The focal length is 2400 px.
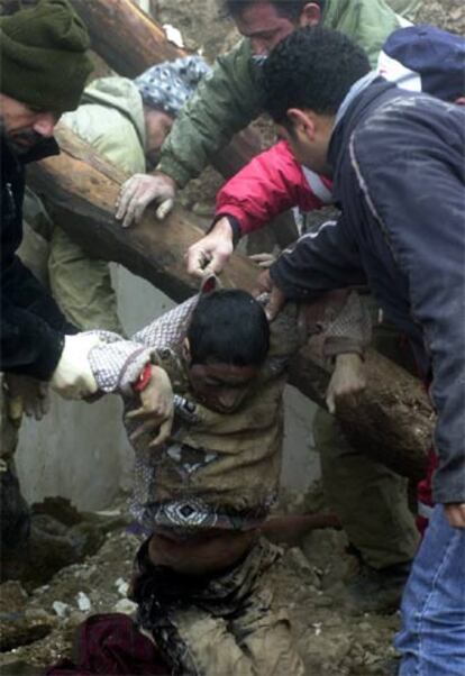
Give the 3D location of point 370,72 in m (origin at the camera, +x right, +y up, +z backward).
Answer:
(0.38, 0.74, -6.68)

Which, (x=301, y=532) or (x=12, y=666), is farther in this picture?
(x=301, y=532)

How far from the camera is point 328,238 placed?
684 centimetres

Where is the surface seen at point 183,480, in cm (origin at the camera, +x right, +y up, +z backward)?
(-15, -43, -735)

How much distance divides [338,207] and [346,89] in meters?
0.53

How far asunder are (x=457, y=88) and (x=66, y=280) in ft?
9.82

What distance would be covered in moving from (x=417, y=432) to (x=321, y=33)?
1941mm

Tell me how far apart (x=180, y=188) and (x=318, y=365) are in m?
1.37

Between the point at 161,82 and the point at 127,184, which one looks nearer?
the point at 127,184

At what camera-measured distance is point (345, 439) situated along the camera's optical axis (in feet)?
32.1

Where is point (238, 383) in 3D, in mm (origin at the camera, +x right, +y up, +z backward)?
(18, -136, -7180)

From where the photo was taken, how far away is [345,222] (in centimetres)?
643

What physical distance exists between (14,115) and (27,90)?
0.29 feet

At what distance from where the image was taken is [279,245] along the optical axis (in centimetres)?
1063

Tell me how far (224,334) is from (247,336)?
3.9 inches

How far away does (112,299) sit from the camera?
9609 mm

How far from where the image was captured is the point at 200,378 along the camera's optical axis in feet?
23.5

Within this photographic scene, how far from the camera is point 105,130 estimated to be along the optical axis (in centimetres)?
966

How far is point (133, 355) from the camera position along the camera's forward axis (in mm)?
6984

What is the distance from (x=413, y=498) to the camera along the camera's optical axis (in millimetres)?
11359

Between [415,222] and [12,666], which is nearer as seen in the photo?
[415,222]

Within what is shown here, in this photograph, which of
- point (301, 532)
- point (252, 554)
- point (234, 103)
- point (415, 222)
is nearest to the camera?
point (415, 222)

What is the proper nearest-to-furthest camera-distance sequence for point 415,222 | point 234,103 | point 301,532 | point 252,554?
point 415,222, point 252,554, point 234,103, point 301,532
